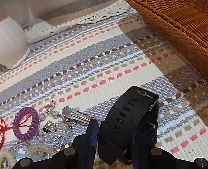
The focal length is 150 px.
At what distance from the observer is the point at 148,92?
0.114 m

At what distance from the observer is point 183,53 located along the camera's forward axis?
19.2 centimetres

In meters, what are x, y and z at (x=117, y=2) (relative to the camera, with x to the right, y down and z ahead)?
(0.030, -0.204, 0.328)

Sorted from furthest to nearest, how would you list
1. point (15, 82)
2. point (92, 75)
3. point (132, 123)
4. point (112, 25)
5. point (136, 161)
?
point (112, 25) > point (15, 82) > point (92, 75) > point (132, 123) > point (136, 161)

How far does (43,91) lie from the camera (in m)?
0.228

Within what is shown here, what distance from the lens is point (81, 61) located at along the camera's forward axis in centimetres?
24.8

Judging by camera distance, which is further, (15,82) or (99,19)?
(99,19)

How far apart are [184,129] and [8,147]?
0.791ft

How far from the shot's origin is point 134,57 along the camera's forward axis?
223mm

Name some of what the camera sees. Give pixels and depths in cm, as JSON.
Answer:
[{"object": "black watch", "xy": [129, 124], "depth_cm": 10.3}]

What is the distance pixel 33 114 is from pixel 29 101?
4.2cm

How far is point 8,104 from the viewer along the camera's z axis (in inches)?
9.22

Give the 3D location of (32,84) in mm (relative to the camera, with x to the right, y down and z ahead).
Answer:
(-128, 0, 247)

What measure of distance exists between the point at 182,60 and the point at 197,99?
0.068 meters

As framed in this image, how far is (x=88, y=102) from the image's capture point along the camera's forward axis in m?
0.194

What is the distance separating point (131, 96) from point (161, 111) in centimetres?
6.7

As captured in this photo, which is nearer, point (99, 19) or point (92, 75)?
point (92, 75)

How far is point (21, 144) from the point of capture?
0.177 metres
